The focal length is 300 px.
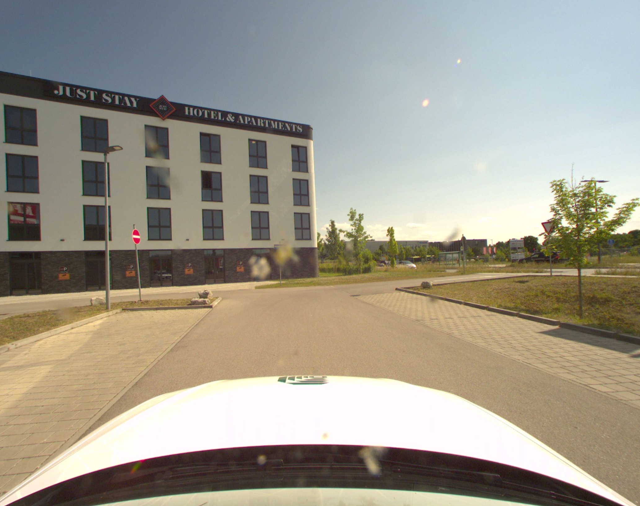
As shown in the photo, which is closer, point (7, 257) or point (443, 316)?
point (443, 316)

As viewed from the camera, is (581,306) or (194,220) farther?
(194,220)

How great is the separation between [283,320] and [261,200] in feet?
67.2

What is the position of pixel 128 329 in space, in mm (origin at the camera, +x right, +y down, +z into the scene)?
(-4769, 1870, 7072)

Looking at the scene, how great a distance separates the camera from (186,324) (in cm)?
781

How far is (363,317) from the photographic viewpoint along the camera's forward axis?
839 cm

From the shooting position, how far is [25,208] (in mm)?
18884

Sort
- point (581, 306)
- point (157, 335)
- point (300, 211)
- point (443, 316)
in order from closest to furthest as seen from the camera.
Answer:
1. point (157, 335)
2. point (443, 316)
3. point (581, 306)
4. point (300, 211)

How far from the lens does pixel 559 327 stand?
272 inches

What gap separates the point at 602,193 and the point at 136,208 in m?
25.5

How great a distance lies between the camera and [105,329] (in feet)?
23.6

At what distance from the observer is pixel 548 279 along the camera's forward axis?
15909 mm

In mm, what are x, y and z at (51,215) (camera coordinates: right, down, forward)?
(-18428, -2509, 19316)

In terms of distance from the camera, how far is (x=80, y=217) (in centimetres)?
2014

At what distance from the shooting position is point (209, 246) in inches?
955

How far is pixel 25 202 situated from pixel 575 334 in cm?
2800

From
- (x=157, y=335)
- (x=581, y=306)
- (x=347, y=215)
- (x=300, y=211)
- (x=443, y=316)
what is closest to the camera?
(x=157, y=335)

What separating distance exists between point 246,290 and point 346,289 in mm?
5890

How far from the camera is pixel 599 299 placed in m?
12.7

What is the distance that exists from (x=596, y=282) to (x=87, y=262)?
2934 centimetres

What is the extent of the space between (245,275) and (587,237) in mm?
21531

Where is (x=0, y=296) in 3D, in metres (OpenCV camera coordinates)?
(-20.63, 2.73, 17.81)
